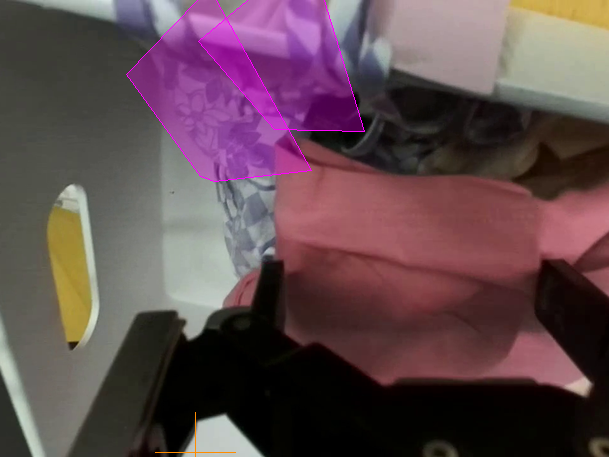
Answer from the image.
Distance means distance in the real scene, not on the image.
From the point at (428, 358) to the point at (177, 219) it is 0.227 meters.
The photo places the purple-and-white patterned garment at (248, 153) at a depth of 0.229 meters.
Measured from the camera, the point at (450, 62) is 0.104 meters away.
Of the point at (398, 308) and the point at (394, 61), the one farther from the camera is the point at (398, 308).
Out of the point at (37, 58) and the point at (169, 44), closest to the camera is the point at (169, 44).
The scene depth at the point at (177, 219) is 0.342 meters.
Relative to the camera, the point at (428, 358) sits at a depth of 0.169 meters.
